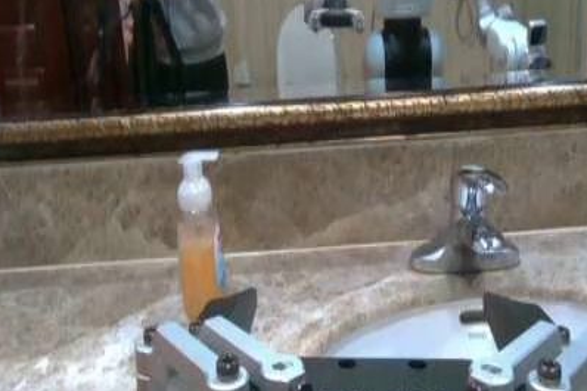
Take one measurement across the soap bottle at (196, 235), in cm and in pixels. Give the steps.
Physical span ≈ 4.5 cm
Edge pixels: (179, 237), (219, 234)
Span in the image = sqrt((219 - 179)^2 + (237 - 234)^2) = 40 px
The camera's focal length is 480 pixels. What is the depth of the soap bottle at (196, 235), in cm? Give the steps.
Distance = focal length * physical span / span in the image = 480 * 4.5 / 40 = 54.0 cm
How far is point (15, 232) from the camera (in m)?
0.660
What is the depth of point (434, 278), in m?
0.664
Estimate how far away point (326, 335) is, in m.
0.564
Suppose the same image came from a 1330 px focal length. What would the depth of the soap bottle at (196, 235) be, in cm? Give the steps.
Distance = focal length * physical span / span in the image = 1330 * 4.5 / 40 = 149.6 cm
